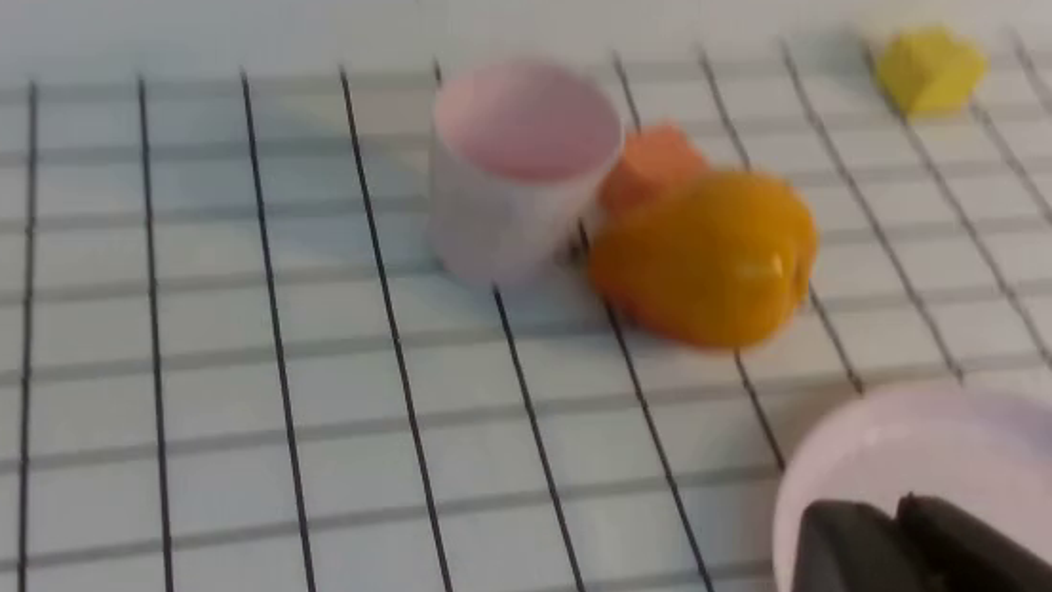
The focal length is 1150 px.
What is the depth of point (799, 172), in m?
0.57
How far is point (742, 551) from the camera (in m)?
0.43
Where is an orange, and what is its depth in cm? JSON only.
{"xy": [706, 267], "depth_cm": 43.7}
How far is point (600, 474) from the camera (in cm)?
45.1
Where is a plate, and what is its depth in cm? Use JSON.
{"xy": [965, 448], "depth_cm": 46.1}
